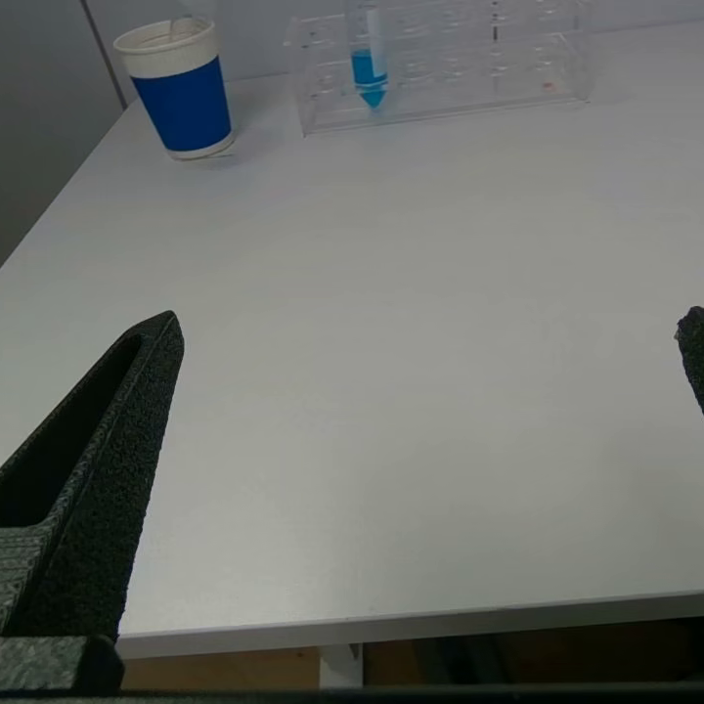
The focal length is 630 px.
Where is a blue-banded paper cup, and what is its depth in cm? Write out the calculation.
Location: (171, 62)
Edge pixels: (140, 96), (223, 82)
Apparent size = √((223 − 140)² + (96 − 82)²) = 84 px
True size ≈ 6.4 cm
Depth = focal length × true size / apparent size = 630 × 6.4 / 84 = 48.0 cm
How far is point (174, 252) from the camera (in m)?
0.411
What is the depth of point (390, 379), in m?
0.301
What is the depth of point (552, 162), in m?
0.433
